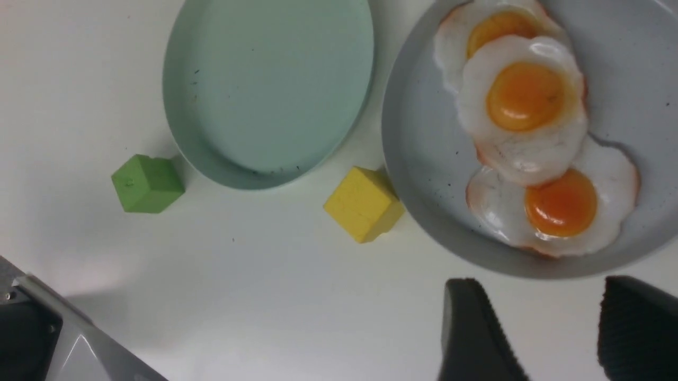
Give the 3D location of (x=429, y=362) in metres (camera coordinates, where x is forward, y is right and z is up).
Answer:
(0.305, 0.051, -0.104)

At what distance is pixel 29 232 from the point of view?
1.621 feet

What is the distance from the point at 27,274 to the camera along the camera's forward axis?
492mm

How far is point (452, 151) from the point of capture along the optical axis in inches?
11.96

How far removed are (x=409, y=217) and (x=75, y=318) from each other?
338 millimetres

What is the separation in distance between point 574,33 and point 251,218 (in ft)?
0.824

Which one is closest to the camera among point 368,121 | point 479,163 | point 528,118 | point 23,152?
point 528,118

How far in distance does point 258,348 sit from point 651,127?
0.965ft

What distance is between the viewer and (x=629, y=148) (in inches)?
10.29

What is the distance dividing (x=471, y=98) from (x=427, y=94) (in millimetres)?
37

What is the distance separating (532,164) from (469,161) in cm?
4.3

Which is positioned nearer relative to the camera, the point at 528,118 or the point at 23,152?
the point at 528,118

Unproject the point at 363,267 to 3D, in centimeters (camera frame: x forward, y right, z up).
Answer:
(32.9, 1.0, -4.7)

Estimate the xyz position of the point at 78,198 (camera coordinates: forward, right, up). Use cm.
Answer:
(46.3, -25.9, 0.1)

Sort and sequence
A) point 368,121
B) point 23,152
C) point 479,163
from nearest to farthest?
point 479,163 → point 368,121 → point 23,152

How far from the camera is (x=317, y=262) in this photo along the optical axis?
34.5 centimetres

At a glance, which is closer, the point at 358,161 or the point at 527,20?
the point at 527,20

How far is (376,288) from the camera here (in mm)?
324

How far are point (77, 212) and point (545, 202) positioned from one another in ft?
1.373

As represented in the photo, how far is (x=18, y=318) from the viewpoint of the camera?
0.441m

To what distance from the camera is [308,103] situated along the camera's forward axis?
0.353m

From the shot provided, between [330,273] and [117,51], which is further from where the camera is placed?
[117,51]

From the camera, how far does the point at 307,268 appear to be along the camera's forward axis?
1.142ft
